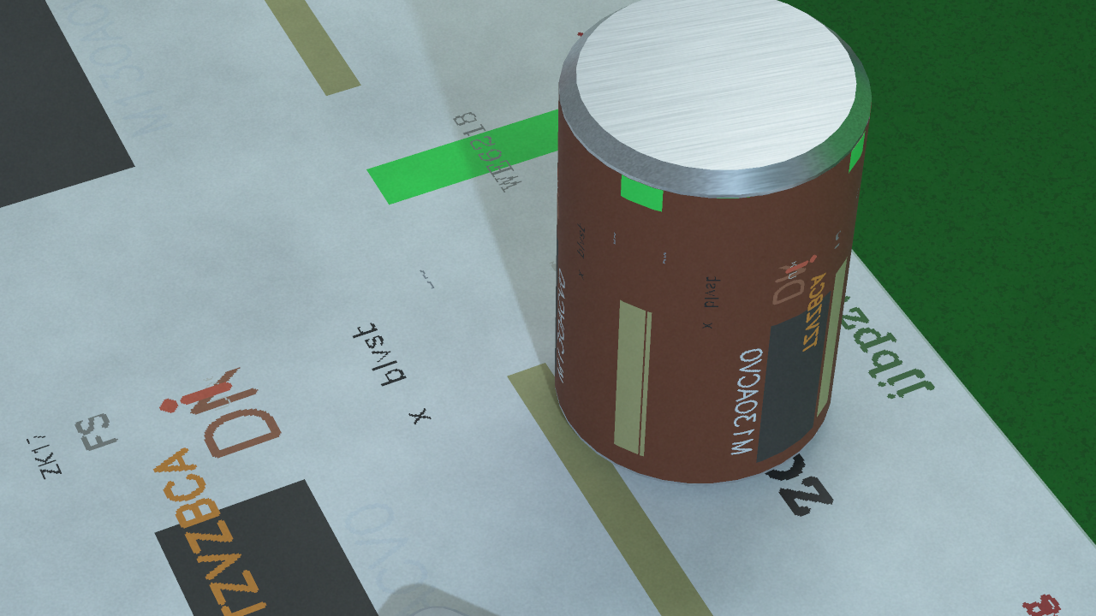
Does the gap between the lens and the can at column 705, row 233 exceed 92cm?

no

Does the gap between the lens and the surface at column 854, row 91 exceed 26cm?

yes

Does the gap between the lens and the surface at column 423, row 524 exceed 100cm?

no

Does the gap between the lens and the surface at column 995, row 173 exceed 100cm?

yes

